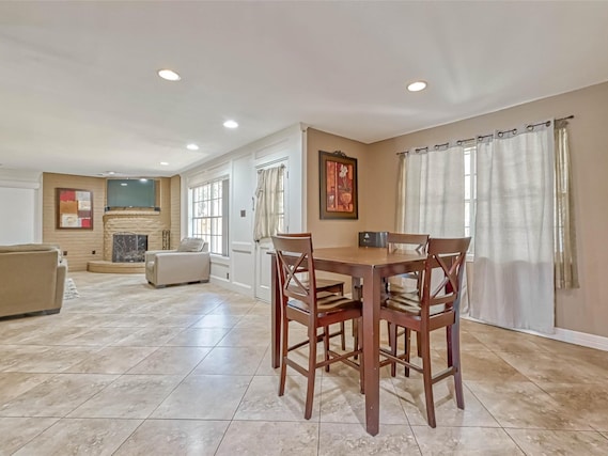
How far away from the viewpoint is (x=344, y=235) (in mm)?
4251

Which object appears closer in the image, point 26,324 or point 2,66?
point 2,66

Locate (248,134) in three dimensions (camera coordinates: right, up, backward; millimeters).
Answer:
(-755, 1296, -4127)

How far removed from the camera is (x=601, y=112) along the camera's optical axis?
2.48 meters

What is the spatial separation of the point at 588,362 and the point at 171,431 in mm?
2983

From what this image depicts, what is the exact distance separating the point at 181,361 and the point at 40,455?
3.31 ft

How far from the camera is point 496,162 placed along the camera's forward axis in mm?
3046

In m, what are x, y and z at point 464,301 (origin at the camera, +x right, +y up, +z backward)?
(1.85, -0.85, -3.34)

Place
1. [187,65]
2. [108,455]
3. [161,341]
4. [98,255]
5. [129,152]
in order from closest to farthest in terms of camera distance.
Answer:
[108,455]
[187,65]
[161,341]
[129,152]
[98,255]

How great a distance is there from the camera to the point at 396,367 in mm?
2186

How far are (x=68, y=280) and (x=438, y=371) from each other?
21.5 ft

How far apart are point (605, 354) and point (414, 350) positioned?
157 cm

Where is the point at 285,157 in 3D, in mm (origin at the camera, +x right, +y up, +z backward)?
(-230, 933, -3942)

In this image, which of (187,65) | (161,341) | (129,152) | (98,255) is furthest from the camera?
(98,255)

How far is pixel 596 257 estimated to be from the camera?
2.51 metres

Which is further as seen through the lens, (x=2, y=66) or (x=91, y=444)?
(x=2, y=66)

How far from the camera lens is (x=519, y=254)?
2861mm

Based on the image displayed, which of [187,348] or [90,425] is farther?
[187,348]

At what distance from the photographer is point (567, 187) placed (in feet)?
8.59

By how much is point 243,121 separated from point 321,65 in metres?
1.56

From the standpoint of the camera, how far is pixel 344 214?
166 inches

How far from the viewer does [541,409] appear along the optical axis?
165 cm

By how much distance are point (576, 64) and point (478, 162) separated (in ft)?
3.77
